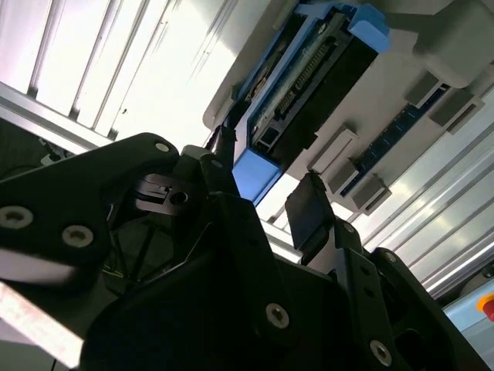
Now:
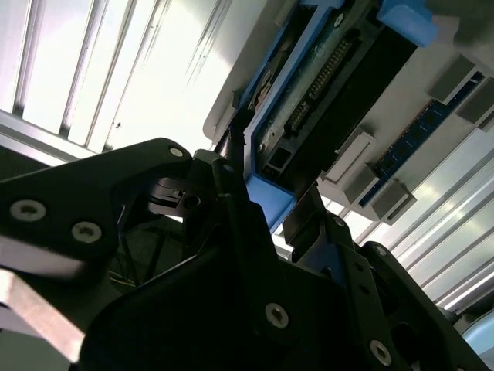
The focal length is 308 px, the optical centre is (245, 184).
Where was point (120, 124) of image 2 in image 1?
[126, 110]
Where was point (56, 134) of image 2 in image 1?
[66, 116]
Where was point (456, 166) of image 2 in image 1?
[428, 165]
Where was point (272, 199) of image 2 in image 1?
[261, 170]
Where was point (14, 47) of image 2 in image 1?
[34, 34]
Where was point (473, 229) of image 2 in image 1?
[442, 225]
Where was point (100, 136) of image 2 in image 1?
[107, 120]
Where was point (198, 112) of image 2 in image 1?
[199, 103]
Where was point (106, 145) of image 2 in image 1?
[111, 129]
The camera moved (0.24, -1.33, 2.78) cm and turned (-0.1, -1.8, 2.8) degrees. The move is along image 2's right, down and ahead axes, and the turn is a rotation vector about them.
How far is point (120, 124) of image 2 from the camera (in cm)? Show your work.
Match in image 1: (126, 110)
Lens distortion: small
Without the rotation = (126, 110) rotated by (0.1, 1.8, -2.8) degrees = (134, 116)
Disparity in x = 134 − 120 = 14 px
Pixels from centre = 134 − 245 = -111 px
Depth = (focal length × move right − pixels from centre × move ahead) / disparity = (308 × 0.24 − (-111) × 2.78) / 14 = (73.92 − (-308.58)) / 14 = 382.5 / 14 = 27.3 cm
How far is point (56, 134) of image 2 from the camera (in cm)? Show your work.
Match in image 1: (66, 116)
Lens distortion: small
Without the rotation = (66, 116) rotated by (0.1, 1.8, -2.8) degrees = (76, 125)
Disparity in x = 76 − 56 = 20 px
Pixels from centre = 76 − 245 = -169 px
Depth = (focal length × move right − pixels from centre × move ahead) / disparity = (308 × 0.24 − (-169) × 2.78) / 20 = (73.92 − (-469.82)) / 20 = 543.74 / 20 = 27.2 cm
